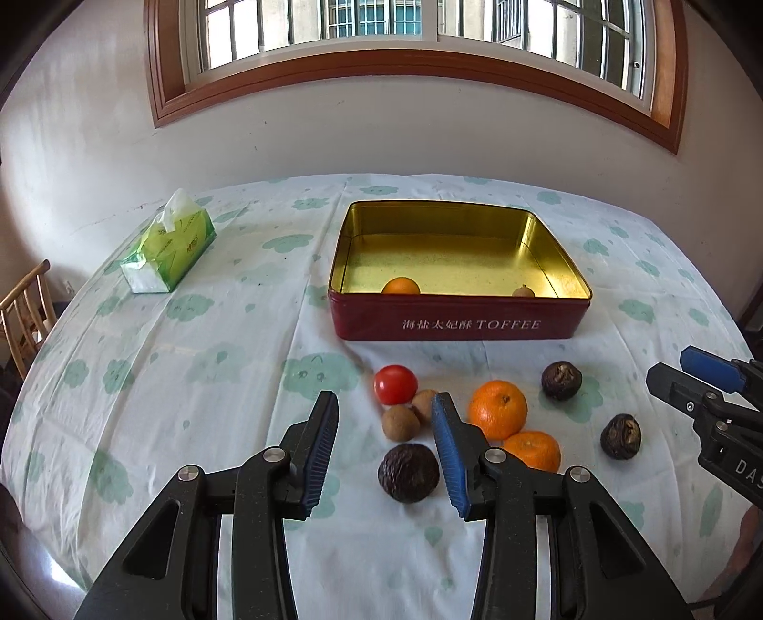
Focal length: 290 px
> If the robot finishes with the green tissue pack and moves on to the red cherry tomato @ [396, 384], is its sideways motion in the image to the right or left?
Right
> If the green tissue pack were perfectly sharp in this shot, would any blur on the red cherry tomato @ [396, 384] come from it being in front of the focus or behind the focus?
In front of the focus
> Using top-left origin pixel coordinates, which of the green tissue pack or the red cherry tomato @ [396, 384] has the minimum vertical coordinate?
The green tissue pack
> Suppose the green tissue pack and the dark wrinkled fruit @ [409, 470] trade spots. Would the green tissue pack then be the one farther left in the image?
No
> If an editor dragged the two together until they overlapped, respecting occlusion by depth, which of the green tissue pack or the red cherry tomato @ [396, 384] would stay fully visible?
The red cherry tomato
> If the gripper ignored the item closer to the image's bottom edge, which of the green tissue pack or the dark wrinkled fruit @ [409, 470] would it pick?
The green tissue pack
